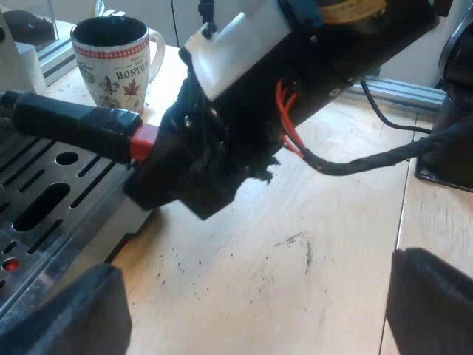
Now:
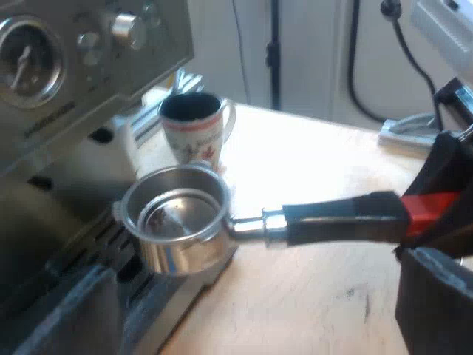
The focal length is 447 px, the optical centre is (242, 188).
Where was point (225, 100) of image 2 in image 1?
[152, 30]
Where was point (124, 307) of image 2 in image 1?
[23, 258]
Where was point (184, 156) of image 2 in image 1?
[101, 91]
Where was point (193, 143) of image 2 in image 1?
[112, 75]
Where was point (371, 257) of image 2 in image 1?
[312, 203]
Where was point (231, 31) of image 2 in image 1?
out of view
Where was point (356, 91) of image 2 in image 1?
hidden
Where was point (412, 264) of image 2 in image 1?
on the gripper
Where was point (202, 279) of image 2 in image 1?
[123, 227]
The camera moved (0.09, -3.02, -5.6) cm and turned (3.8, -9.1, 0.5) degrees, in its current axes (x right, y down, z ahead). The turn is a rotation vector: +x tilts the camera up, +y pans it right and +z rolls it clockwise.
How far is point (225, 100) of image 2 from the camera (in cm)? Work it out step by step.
Same point in image 1: (152, 30)
Lens distortion: small
Corrected for the turn = (152, 30) rotated by (-3.8, 9.1, -0.5) degrees = (224, 66)
Shift in y = 66 − 100 = -34 px
Pixels from centre = 66 − 188 = -122 px
Depth = (focal length × move down − pixels from centre × move ahead) ÷ shift = (447 × (-3.02) − (-122) × (-5.6)) ÷ (-34) = (-1349.94 − 683.2) ÷ (-34) = -2033.14 ÷ (-34) = 59.8 cm
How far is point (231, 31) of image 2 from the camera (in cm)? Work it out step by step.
Same point in image 1: out of view, so can't triangulate
Depth ≈ 136.0 cm
